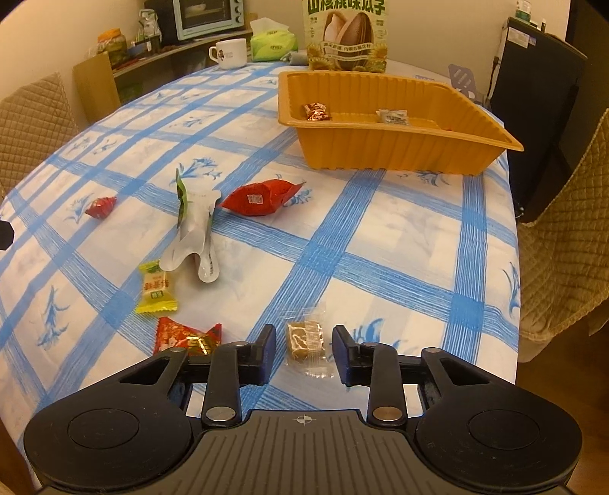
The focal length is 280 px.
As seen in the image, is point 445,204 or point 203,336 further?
point 445,204

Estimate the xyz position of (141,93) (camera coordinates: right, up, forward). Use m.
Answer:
(-0.889, 0.924, 1.155)

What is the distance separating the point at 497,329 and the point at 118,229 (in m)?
0.349

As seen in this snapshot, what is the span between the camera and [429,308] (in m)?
0.189

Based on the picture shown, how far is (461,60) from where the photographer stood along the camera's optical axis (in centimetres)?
84.7

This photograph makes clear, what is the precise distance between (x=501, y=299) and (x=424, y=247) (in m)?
0.081

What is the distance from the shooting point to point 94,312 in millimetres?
183

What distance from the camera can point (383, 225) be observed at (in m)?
0.240

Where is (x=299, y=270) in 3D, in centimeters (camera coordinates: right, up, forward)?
(-0.4, -0.5, 21.1)

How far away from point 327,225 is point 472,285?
13.2 centimetres

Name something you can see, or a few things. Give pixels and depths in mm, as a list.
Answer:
- red-gold candy (187, 338): 155 mm
- orange tray (380, 149): 263 mm
- long green-and-white packet (190, 228): 203 mm
- red packet (259, 198): 229 mm
- yellow-green candy (155, 289): 184 mm

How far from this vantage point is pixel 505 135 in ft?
0.835

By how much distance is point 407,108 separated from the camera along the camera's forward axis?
1.266 ft

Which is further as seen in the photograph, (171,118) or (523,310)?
(523,310)

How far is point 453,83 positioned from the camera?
40.5cm

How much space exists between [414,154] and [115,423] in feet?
1.023

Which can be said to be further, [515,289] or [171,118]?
[171,118]

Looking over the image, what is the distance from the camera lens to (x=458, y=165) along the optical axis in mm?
281
